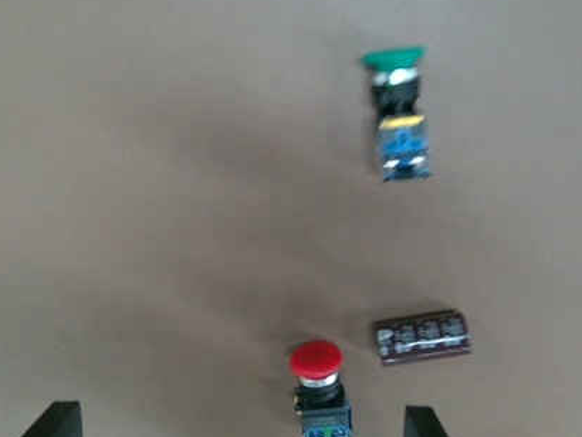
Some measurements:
> Tell me how far into the scene the spot at column 29, row 100 sits, measured from the camera. [centimeters] Round it.
The spot at column 29, row 100 sits about 37 centimeters away.
> Can you measure the spot at column 29, row 100 to the red button @ column 318, row 395 (centimeters)? Round it.
Estimated: 29 centimeters.
> Estimate the camera's range to the red button @ column 318, row 395. [centimeters] Round it.
It's roughly 39 centimeters from the lens.
> Estimate the camera's range to the spot at column 293, row 134. [centimeters] Round it.
About 37 centimeters.
> depth of the spot at column 261, row 292
[centimeters] Round it.
I'd estimate 40 centimeters.
> How far back from the lens is the spot at column 337, row 56 (centimeters)? Round it.
Depth: 35 centimeters.
